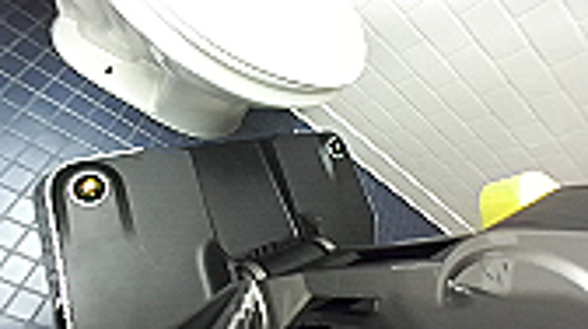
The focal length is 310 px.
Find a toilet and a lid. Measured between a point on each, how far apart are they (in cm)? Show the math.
Toilet: pixel (197, 61), depth ~ 47.0 cm
Lid: pixel (288, 40), depth ~ 55.1 cm
Offset in the image plane ~ 15.1 cm
Depth offset = 55.1 - 47.0 = 8.1 cm
Total distance = sqrt(offset in the image plane**2 + depth offset**2) = sqrt(15.1**2 + 8.1**2) = 17.1 cm
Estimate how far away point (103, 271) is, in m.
0.46
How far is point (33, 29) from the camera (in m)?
0.68
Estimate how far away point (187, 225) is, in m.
0.55
